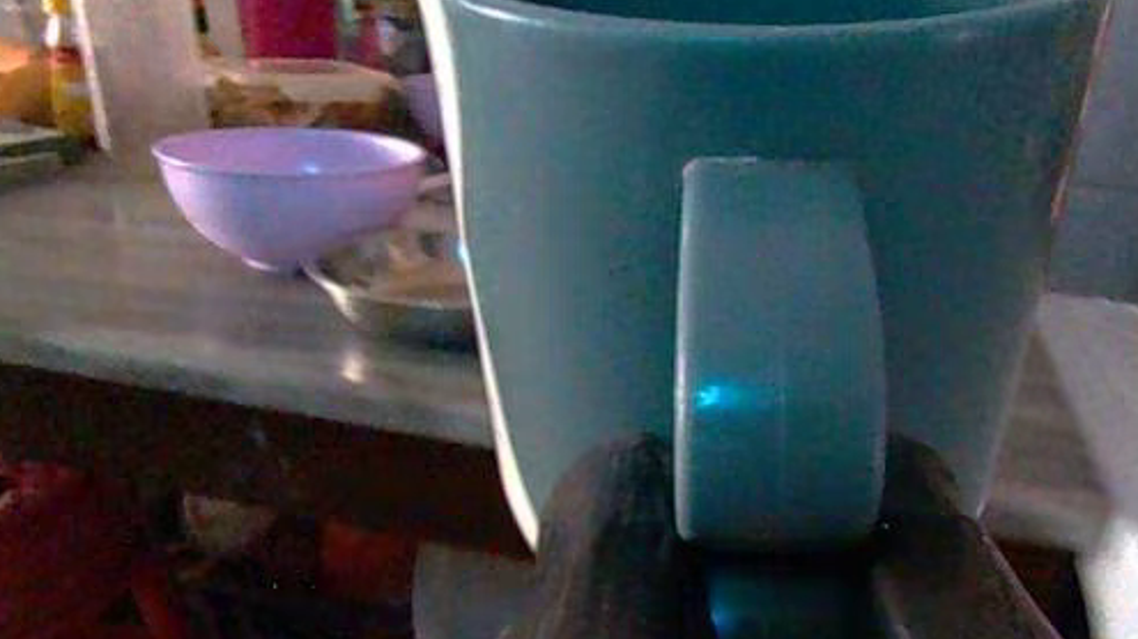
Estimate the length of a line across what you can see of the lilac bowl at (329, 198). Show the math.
Real span ≈ 13.8 cm
Edge pixels: (173, 198), (414, 198)
Apparent span = 414 − 173 = 241 px
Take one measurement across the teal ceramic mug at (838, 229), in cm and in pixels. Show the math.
Real span ≈ 7.3 cm
Edge pixels: (461, 217), (1049, 237)
Apparent span = √((1049 − 461)² + (237 − 217)²) = 588 px
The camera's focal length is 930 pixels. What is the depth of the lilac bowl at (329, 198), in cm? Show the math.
Distance from the camera = focal length × real span ÷ apparent span = 930 × 13.8 ÷ 241 = 53.3 cm
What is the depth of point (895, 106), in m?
0.087
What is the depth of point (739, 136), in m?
0.087
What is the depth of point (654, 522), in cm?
7.6
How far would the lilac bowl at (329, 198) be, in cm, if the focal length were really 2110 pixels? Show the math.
Distance from the camera = focal length × real span ÷ apparent span = 2110 × 13.8 ÷ 241 = 120.8 cm
